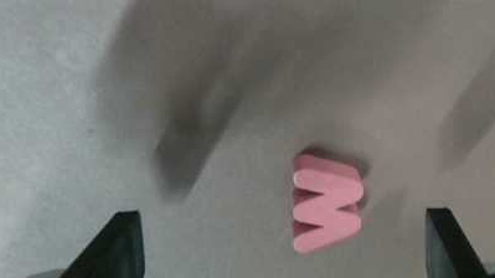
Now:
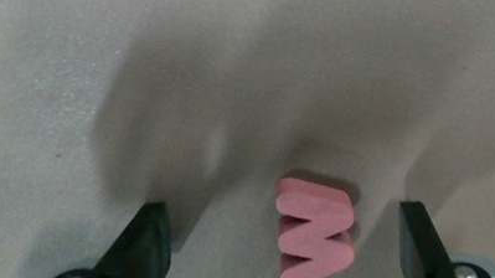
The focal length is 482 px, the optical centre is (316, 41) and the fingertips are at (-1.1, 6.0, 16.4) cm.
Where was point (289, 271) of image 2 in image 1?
[301, 236]
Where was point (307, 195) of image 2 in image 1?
[321, 172]
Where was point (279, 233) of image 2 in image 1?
[293, 204]
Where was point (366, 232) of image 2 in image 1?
[374, 200]
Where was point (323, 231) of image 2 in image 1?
[334, 203]
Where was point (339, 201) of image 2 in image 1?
[350, 177]
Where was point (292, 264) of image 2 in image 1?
[304, 231]
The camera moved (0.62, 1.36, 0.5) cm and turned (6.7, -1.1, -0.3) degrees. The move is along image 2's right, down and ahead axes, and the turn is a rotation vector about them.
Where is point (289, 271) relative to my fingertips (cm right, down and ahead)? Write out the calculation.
Match in image 1: (301, 236)
Lens distortion: small
Corrected for the turn = (301, 236) rotated by (-6.7, 1.1, 0.3) degrees = (308, 305)
Parallax in y = 305 - 271 = 34 px
Pixels from centre = 305 - 41 = 264 px
Depth = (focal length * move down - pixels from centre * move ahead) / parallax = (482 * 1.36 - 264 * 0.5) / 34 = (655.52 - 132) / 34 = 523.52 / 34 = 15.4 cm
Right of the camera = (x - centre x) * depth / focal length = (289 - 316) * 15.4 / 482 = -0.9 cm
Down from the camera = (y - centre y) * depth / focal length = (271 - 41) * 15.4 / 482 = 7.3 cm
Offset = (right, down, depth) - fingertips = (-0.9, 7.3, 15.4) - (-1.1, 6.0, 16.4) = (0.2, 1.3, -1.0) cm
Would the fingertips close on that exact spot? maybe
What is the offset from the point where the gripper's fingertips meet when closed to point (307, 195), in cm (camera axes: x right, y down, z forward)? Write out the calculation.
Match in image 1: (321, 172)
Lens distortion: small
Corrected for the turn = (321, 172) rotated by (-6.7, 1.1, 0.3) degrees = (330, 235)
Parallax in y = 235 - 195 = 40 px
Pixels from centre = 235 - 41 = 194 px
Depth = (focal length * move down - pixels from centre * move ahead) / parallax = (482 * 1.36 - 194 * 0.5) / 40 = (655.52 - 97) / 40 = 558.52 / 40 = 14.0 cm
Right of the camera = (x - centre x) * depth / focal length = (307 - 316) * 14.0 / 482 = -0.3 cm
Down from the camera = (y - centre y) * depth / focal length = (195 - 41) * 14.0 / 482 = 4.5 cm
Offset = (right, down, depth) - fingertips = (-0.3, 4.5, 14.0) - (-1.1, 6.0, 16.4) = (0.8, -1.5, -2.4) cm
Would the fingertips close on that exact spot? maybe
